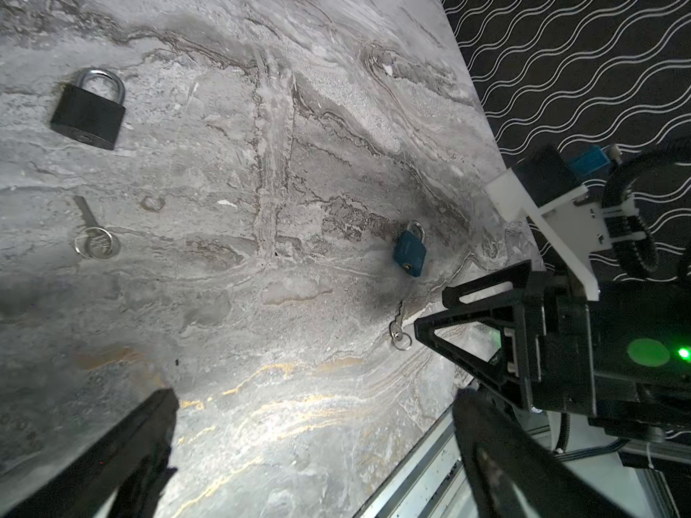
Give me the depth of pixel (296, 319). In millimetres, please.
Looks like 234 mm.
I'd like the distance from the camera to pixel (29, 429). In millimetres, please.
Approximately 128 mm.
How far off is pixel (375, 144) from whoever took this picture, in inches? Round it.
14 in, roughly.
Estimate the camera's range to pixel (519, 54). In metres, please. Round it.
Pixel (519, 54) sits about 0.59 m away.
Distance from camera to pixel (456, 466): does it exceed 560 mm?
No.
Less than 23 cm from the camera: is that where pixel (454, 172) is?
No.
